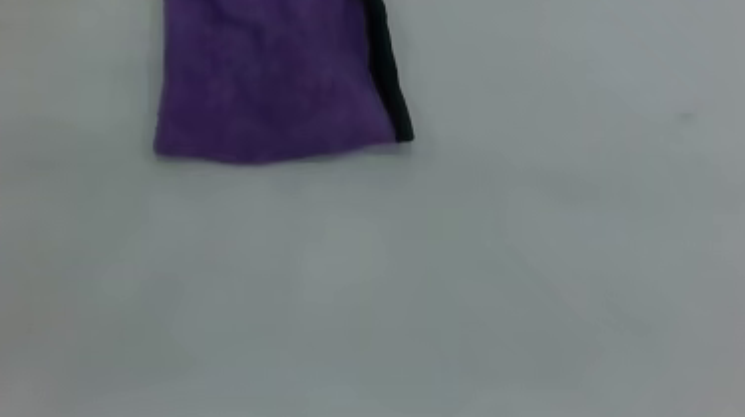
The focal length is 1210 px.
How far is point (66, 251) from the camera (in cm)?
52.7
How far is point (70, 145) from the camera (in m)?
0.553
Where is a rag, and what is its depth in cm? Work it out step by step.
Position in the image: (277, 58)
Edge pixels: (163, 39), (389, 46)
Apparent size = √((389 − 163)² + (46 − 39)²) = 226 px
Real size ≈ 10.7 cm
Distance from the camera = focal length × real size / apparent size = 1210 × 10.7 / 226 = 57.3 cm
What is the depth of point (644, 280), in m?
0.525
